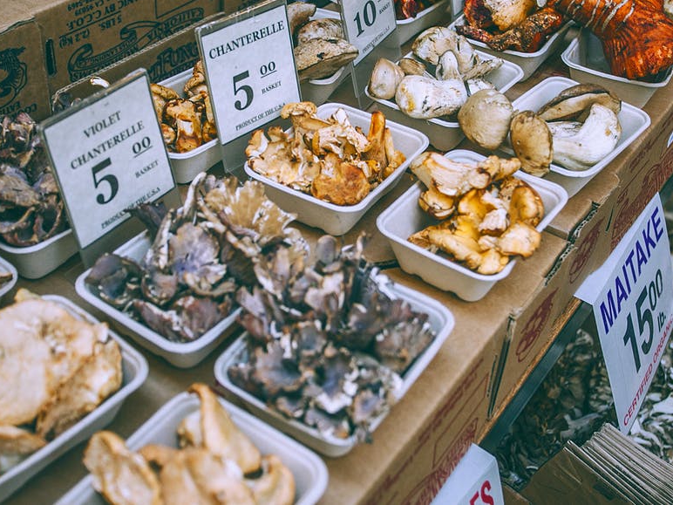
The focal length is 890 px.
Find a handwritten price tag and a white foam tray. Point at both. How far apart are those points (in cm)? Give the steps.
Handwritten price tag: at (634, 309), depth ≈ 88.4 cm
White foam tray: at (309, 433), depth ≈ 58.1 cm
Difference in the image plane ≈ 31.4 cm
Depth difference = 88.4 - 58.1 = 30.3 cm
Total distance = √(difference in the image plane² + depth difference²) = √(31.4² + 30.3²) = 43.6 cm
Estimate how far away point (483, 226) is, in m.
0.70
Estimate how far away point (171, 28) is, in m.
0.90
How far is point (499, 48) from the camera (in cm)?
92.7
